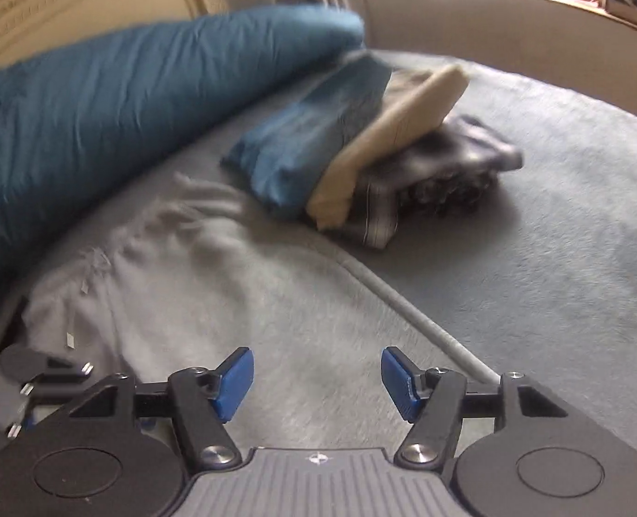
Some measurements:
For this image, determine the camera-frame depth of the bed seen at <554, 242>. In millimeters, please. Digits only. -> 300
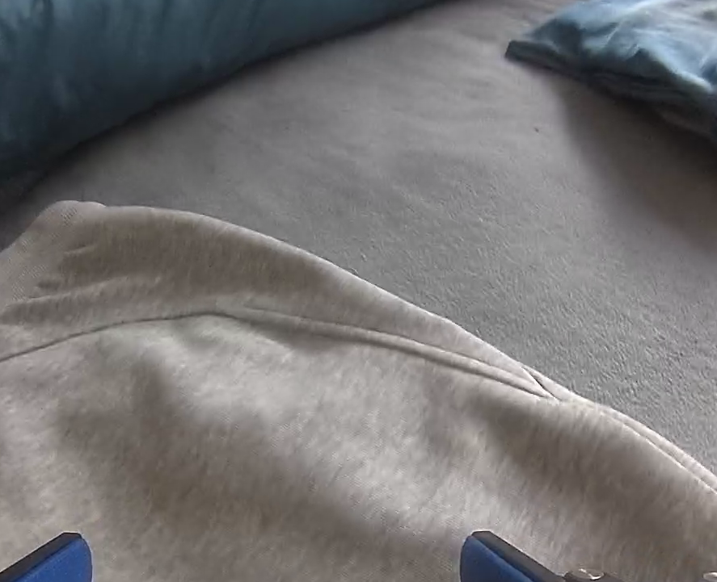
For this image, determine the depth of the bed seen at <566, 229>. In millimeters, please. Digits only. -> 287
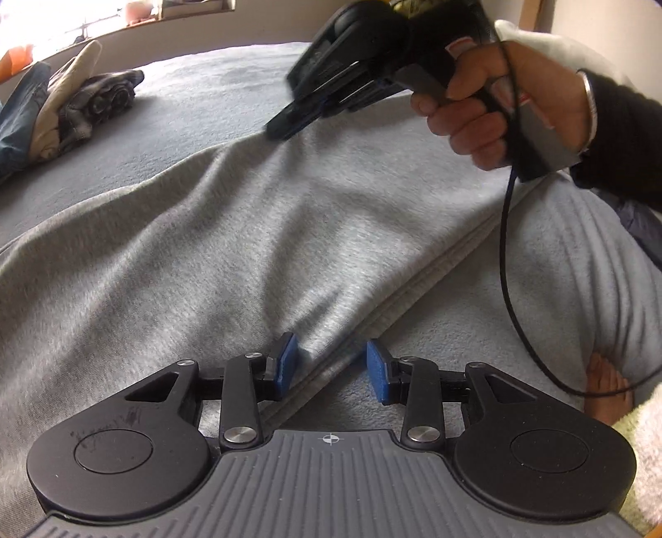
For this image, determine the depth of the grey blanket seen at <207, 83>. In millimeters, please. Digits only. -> 436
